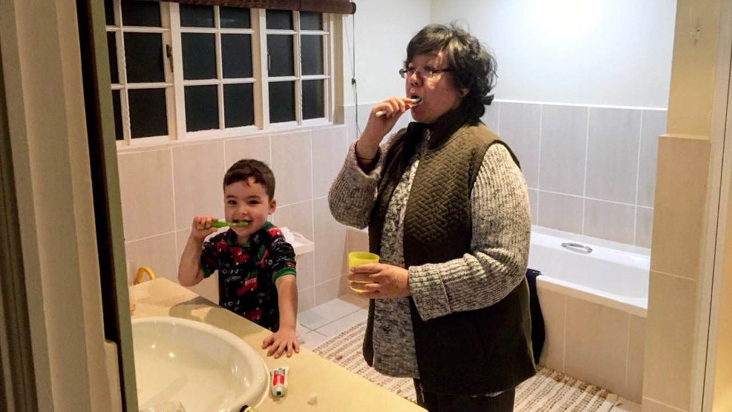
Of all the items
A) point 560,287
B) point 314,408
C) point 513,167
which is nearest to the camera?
point 314,408

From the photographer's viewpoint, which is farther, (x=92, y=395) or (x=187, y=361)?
(x=187, y=361)

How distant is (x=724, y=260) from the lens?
6.92 feet

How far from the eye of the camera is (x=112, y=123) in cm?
44

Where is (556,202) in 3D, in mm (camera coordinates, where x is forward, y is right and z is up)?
(3711, 1081, 18)

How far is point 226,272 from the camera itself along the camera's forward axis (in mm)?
1684

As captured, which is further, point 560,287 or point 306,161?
point 306,161

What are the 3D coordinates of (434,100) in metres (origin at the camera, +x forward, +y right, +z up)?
(1.50, 0.16, 0.24)

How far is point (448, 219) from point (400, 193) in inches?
5.7

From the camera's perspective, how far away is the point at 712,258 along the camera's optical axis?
2107 mm

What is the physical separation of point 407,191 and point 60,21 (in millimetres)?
1139

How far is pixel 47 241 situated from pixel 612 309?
2.64 m

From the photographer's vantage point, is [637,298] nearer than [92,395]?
No

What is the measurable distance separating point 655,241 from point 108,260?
211cm

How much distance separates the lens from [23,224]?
0.39 metres

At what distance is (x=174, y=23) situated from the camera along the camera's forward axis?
2.85 meters

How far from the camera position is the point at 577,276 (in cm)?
350

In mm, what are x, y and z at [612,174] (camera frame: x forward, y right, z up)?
(3418, 1285, 163)

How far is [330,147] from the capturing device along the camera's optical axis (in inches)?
141

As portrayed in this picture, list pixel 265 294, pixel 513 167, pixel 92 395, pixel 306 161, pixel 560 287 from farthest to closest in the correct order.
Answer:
pixel 306 161, pixel 560 287, pixel 265 294, pixel 513 167, pixel 92 395

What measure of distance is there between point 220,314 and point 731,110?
1613mm

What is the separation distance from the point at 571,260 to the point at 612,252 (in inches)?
8.3

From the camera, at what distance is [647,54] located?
325cm
